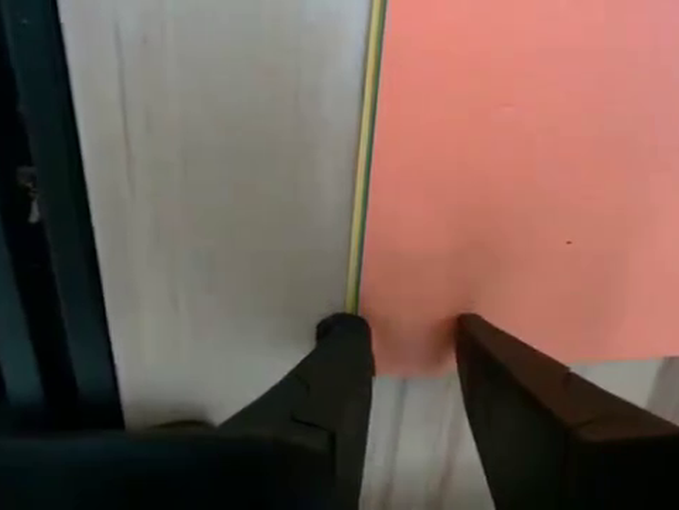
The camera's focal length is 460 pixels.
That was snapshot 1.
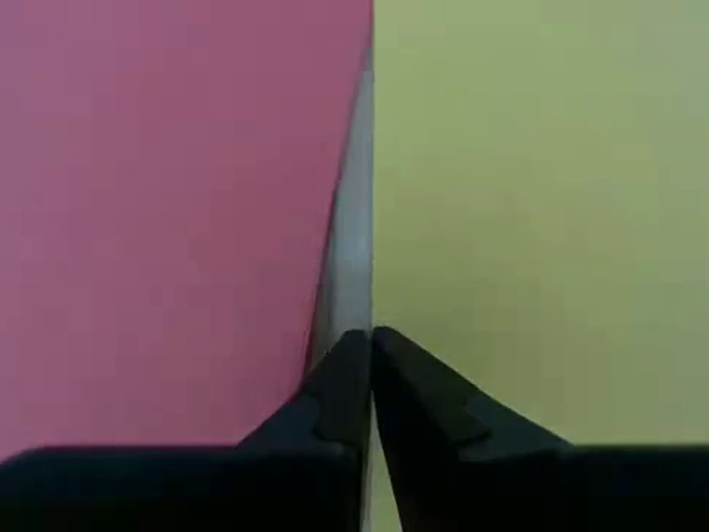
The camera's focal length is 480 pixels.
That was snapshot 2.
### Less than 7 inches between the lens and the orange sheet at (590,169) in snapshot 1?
Yes

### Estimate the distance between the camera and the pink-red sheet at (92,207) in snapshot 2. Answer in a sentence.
Relative to the camera, the pink-red sheet at (92,207) in snapshot 2 sits at a depth of 4.0 inches.

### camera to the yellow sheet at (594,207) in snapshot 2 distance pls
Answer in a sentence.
From the lens, the yellow sheet at (594,207) in snapshot 2 is about 3.8 inches away.

